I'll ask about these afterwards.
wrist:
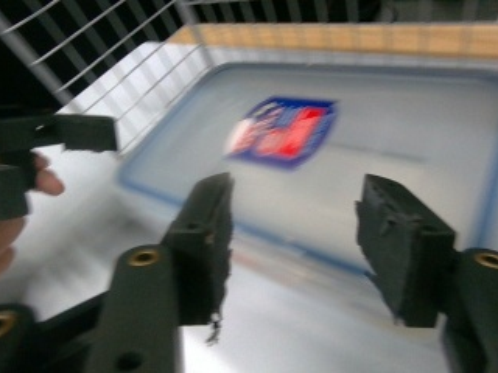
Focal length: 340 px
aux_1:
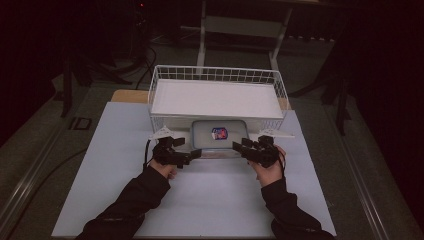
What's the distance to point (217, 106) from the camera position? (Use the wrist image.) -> Roughly 344 mm.
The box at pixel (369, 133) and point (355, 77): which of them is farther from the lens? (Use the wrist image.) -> Point (355, 77).
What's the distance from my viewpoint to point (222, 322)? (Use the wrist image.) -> Roughly 209 mm.
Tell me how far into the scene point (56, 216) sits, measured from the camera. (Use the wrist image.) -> Roughly 337 mm.
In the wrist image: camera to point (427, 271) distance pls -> Roughly 73 mm.
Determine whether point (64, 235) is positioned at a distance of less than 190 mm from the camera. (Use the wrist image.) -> No.
